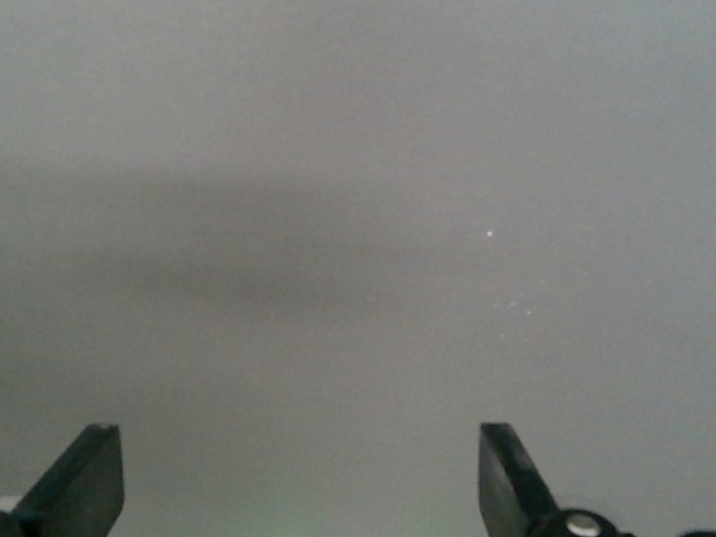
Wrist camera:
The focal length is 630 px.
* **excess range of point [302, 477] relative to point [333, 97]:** 15.0 cm
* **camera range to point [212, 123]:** 56.1 cm
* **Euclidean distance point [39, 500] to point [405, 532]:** 64.5 cm
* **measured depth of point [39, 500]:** 11.8 cm
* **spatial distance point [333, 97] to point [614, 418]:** 40.8 cm
